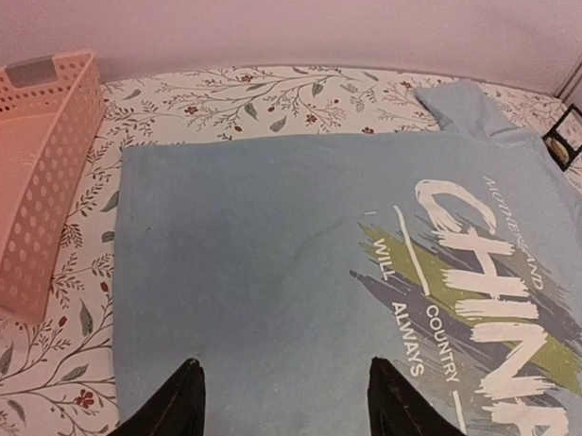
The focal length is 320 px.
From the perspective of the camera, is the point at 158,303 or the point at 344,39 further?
the point at 344,39

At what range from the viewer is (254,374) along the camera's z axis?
0.722 feet

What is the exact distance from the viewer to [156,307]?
235mm

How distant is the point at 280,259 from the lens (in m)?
0.272

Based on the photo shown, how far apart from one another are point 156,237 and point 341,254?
16.4cm

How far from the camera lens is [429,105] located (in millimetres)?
412

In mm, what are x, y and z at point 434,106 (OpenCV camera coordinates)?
(207, -161, 415)

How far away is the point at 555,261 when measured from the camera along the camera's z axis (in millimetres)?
305

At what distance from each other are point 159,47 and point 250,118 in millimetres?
179

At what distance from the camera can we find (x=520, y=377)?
0.231m

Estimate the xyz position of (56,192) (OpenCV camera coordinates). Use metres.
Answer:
(-0.212, -0.022, 0.238)

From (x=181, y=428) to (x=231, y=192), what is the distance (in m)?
0.245

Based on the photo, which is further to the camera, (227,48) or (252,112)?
(227,48)

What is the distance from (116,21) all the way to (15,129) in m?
0.198

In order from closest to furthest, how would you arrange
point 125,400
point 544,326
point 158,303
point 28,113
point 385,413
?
point 385,413 < point 125,400 < point 158,303 < point 544,326 < point 28,113

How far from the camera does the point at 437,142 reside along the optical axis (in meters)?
0.378

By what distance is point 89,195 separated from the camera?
279mm

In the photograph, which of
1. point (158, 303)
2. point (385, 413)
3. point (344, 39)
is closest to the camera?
point (385, 413)

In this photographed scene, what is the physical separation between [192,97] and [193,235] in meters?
0.192

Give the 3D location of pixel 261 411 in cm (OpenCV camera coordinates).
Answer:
(-2.1, 14.2, 20.6)

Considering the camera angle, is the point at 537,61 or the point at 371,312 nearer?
the point at 371,312

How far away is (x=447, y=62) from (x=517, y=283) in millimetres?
404

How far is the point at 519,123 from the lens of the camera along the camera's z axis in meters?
0.448
